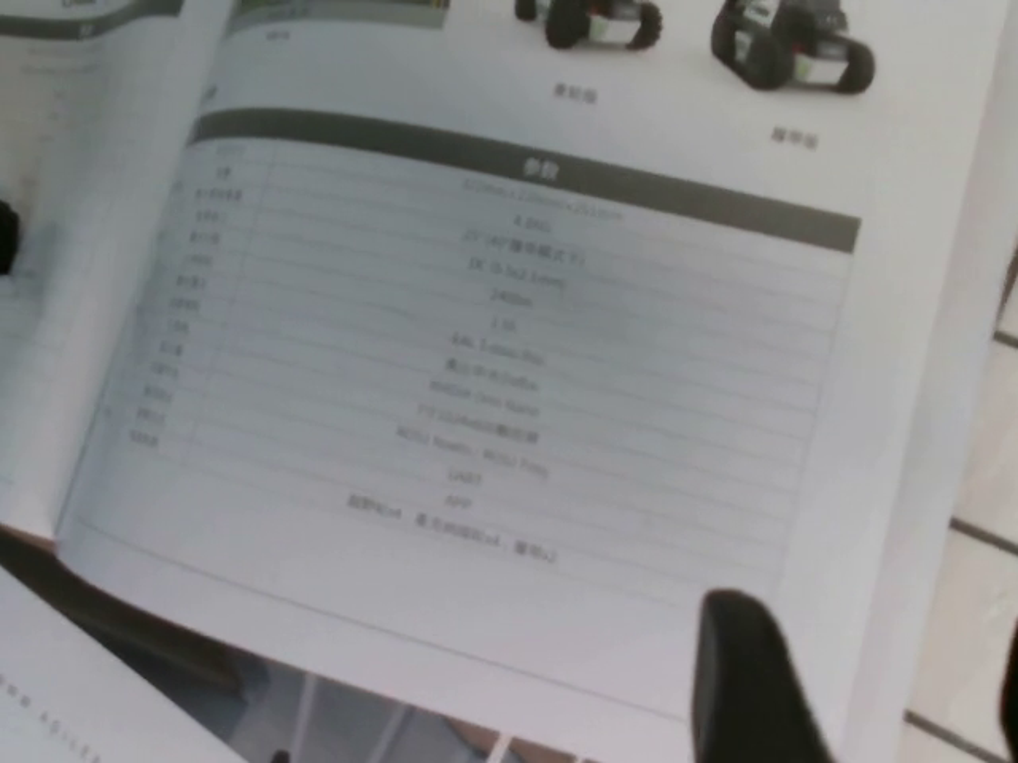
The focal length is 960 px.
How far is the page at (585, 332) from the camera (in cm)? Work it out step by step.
Real size ≈ 18.8 cm
Edges: (163, 237), (914, 407)
Apparent size = sqrt((914 - 163)^2 + (407 - 237)^2) = 770 px
Distance from the camera = focal length * real size / apparent size = 960 * 18.8 / 770 = 23.4 cm
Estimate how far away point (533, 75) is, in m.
0.23
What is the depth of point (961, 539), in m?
0.21
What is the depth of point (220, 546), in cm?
22.8
